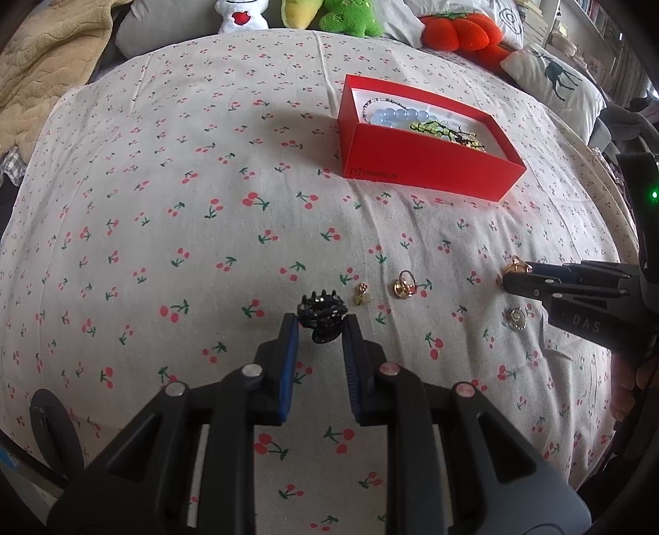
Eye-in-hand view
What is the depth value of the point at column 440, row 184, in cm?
Roughly 20.1 centimeters.
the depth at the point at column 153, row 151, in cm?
Roughly 19.2 centimeters.
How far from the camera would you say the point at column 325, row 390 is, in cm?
Roughly 11.8 centimeters.
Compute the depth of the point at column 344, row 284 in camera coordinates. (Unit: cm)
Roughly 14.9 centimeters.
